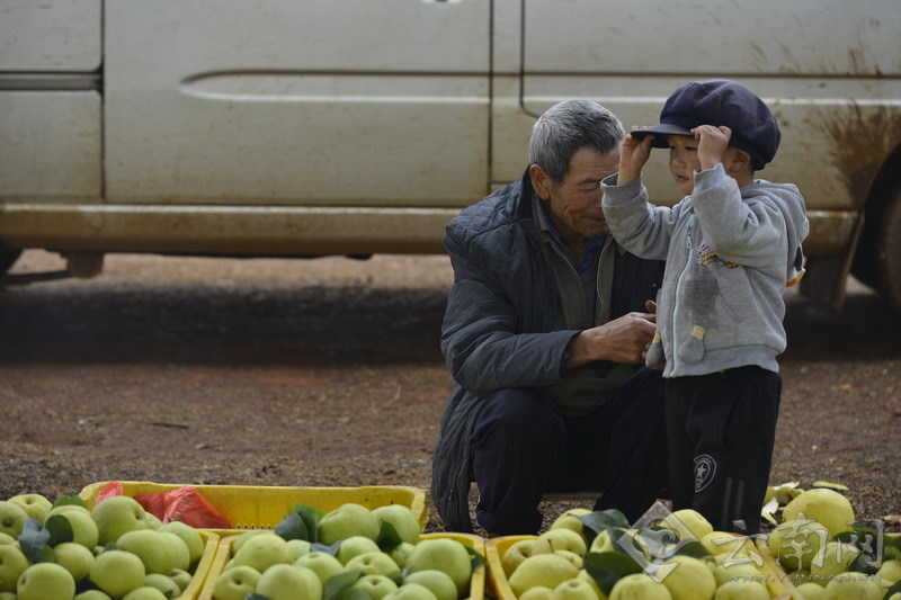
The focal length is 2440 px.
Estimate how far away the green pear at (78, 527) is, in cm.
500.4
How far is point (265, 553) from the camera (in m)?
4.789
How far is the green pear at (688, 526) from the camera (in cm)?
506.6
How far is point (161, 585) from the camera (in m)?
4.715
